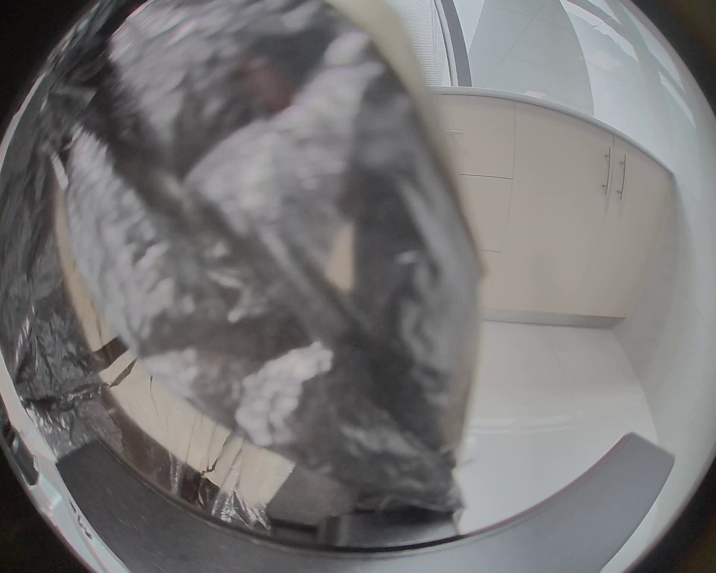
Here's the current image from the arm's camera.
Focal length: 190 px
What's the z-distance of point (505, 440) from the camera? 14.2 inches
